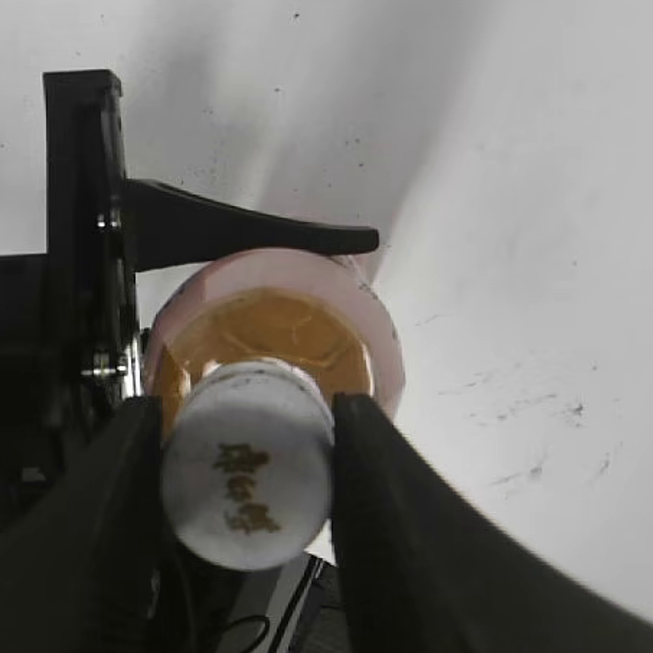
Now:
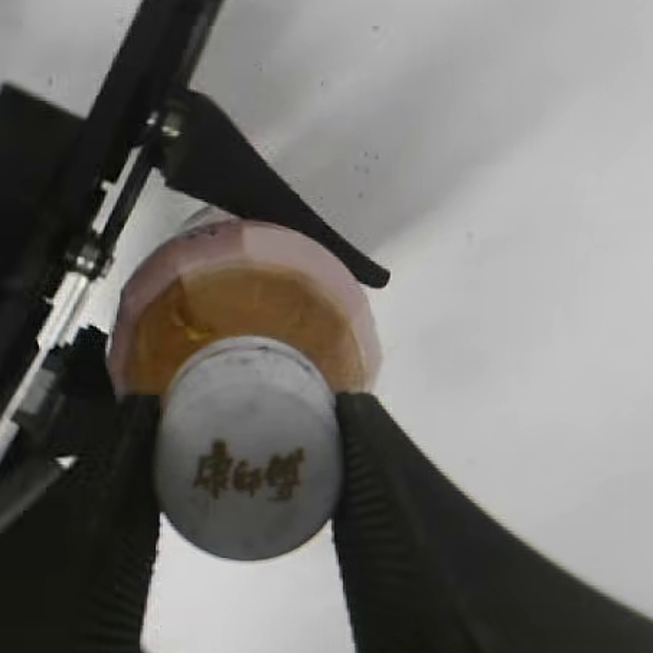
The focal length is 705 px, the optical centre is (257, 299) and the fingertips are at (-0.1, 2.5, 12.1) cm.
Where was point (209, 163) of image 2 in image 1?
[163, 233]
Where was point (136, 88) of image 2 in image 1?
[75, 204]
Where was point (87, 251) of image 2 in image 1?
[99, 361]
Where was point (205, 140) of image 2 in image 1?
[148, 218]
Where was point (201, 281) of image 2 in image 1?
[179, 341]
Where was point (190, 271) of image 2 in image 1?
[170, 336]
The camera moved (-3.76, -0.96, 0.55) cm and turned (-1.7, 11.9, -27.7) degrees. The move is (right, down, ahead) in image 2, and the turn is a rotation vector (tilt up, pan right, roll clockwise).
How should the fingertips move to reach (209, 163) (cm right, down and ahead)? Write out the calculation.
Match in image 1: (163, 233)
Lens distortion: small
With the camera's turn undone = (163, 233) rotated by (1.7, -11.9, 27.7) degrees = (62, 135)
Parallax in x = 62 − 209 = -147 px
Pixels from centre = 62 − 257 = -195 px
Depth = (focal length × move right − pixels from centre × move ahead) ÷ parallax = (705 × (-3.76) − (-195) × 0.55) ÷ (-147) = (-2650.8 − (-107.25)) ÷ (-147) = -2543.55 ÷ (-147) = 17.3 cm
Right of the camera = (x − centre x) × depth ÷ focal length = (209 − 257) × 17.3 ÷ 705 = -1.2 cm
Down from the camera = (y − centre y) × depth ÷ focal length = (163 − 299) × 17.3 ÷ 705 = -3.3 cm
Offset = (right, down, depth) − fingertips = (-1.2, -3.3, 17.3) − (-0.1, 2.5, 12.1) = (-1.1, -5.8, 5.2) cm
Between the fingers? no
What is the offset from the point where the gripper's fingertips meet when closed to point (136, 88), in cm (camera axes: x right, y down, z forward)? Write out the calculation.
Match in image 1: (75, 204)
Lens distortion: small
With the camera's turn undone = (75, 204) rotated by (1.7, -11.9, 27.7) degrees = (-10, 60)
Parallax in x = -10 − 136 = -146 px
Pixels from centre = -10 − 257 = -267 px
Depth = (focal length × move right − pixels from centre × move ahead) ÷ parallax = (705 × (-3.76) − (-267) × 0.55) ÷ (-146) = (-2650.8 − (-146.85)) ÷ (-146) = -2503.95 ÷ (-146) = 17.2 cm
Right of the camera = (x − centre x) × depth ÷ focal length = (136 − 257) × 17.2 ÷ 705 = -3.0 cm
Down from the camera = (y − centre y) × depth ÷ focal length = (88 − 299) × 17.2 ÷ 705 = -5.1 cm
Offset = (right, down, depth) − fingertips = (-3.0, -5.1, 17.2) − (-0.1, 2.5, 12.1) = (-2.9, -7.6, 5.1) cm
Between the fingers? no
